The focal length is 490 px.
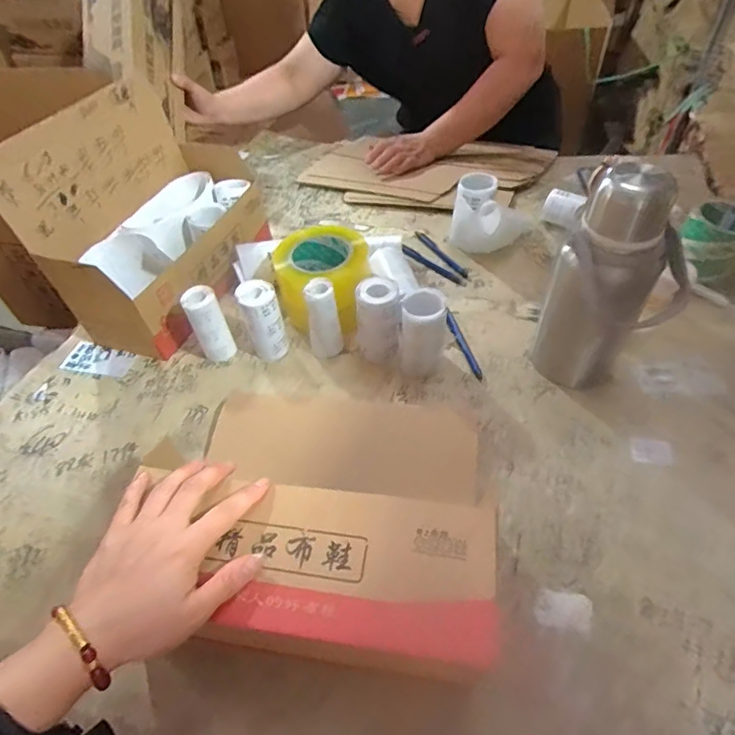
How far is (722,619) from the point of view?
16.83 inches

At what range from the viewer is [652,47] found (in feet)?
6.677

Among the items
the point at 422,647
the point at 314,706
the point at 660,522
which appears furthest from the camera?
the point at 660,522

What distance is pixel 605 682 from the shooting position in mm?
406

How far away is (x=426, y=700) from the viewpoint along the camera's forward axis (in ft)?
1.379

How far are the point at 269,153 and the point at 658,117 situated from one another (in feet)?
5.700

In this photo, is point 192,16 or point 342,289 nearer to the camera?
point 342,289

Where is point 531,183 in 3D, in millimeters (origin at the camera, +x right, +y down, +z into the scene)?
(319, -357, 953)

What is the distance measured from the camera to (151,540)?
1.151ft

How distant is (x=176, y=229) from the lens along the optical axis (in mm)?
744

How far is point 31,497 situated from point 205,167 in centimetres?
55.6

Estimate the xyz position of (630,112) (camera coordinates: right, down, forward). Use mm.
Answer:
(1129, -1098, 2110)

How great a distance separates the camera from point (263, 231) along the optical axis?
829mm

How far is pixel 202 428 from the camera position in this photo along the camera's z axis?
602 millimetres

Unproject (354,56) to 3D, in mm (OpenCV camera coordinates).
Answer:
(-30, -707, 1116)

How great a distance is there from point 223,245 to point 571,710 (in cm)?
67.8

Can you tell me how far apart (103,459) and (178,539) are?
0.288m

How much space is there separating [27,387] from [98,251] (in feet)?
0.677

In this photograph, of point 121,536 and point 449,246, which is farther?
point 449,246

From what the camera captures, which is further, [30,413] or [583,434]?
[30,413]

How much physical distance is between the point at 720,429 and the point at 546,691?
0.344 meters

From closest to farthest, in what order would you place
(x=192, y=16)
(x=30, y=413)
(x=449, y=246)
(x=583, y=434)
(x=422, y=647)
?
(x=422, y=647) < (x=583, y=434) < (x=30, y=413) < (x=449, y=246) < (x=192, y=16)

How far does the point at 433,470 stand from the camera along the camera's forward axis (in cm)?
54.2
